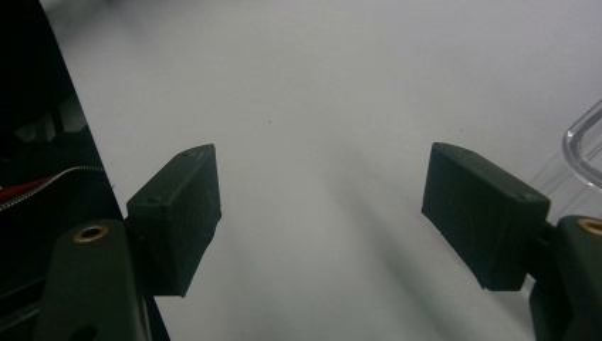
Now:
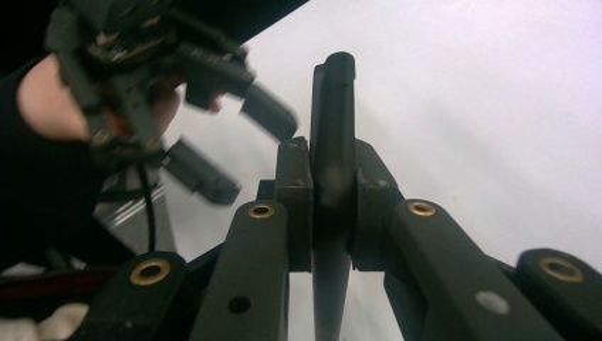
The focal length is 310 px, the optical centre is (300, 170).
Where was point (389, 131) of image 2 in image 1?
out of view
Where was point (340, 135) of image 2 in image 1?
moved
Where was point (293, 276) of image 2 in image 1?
[213, 82]
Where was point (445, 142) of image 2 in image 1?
out of view
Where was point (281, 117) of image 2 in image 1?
out of view
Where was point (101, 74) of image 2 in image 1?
out of view
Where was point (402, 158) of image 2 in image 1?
out of view
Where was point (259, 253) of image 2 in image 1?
on the gripper
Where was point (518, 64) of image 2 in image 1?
out of view
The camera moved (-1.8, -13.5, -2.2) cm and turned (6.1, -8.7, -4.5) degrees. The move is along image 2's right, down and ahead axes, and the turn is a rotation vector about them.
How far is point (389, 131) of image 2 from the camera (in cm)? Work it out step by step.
Same point in image 1: out of view, so can't triangulate
Depth ≈ 30.9 cm
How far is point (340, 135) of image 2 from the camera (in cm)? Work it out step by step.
Same point in image 1: it moved, so can't triangulate
Depth ≈ 9.2 cm
